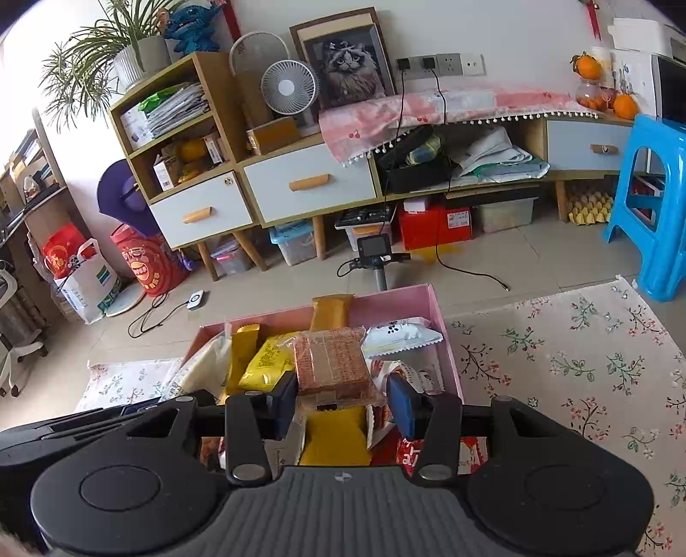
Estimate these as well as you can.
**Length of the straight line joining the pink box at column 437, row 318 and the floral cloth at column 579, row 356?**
142 mm

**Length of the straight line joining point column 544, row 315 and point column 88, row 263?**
1698 mm

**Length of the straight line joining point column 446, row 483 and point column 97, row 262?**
1721 mm

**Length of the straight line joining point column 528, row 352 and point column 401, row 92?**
991 mm

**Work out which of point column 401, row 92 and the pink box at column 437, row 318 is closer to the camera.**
the pink box at column 437, row 318

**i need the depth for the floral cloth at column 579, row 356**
227 mm

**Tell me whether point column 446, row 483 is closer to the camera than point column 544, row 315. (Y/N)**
Y

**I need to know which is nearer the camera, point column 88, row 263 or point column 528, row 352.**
point column 528, row 352

